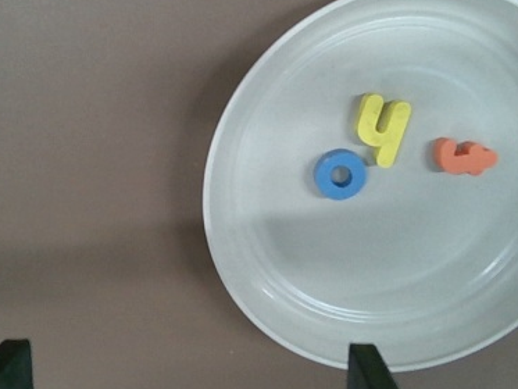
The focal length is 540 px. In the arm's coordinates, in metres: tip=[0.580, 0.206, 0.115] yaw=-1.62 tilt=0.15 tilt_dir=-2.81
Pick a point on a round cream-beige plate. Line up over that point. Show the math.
Round cream-beige plate: pixel (214, 188)
Spot straight below the gripper: (193, 215)
Gap right in the image ~ 0.010 m
Gap up in the image ~ 0.023 m
Image right, in the arm's axes = (cos(yaw), sin(yaw)) = (cos(-1.62), sin(-1.62)) = (-0.049, -0.999)
Image up, in the arm's axes = (-sin(yaw), cos(yaw)) = (0.999, -0.049)
Move = gap right * image right + gap up * image up = 0.010 * (-0.049, -0.999) + 0.023 * (0.999, -0.049) = (0.022, -0.011) m
Goal = tip + move = (0.580, 0.206) + (0.022, -0.011) = (0.602, 0.195) m
Distance to move = sqrt(0.022**2 + (-0.011)**2) = 0.025 m
Lined up already (within 0.02 m)? 0.025 >= 0.02, so no
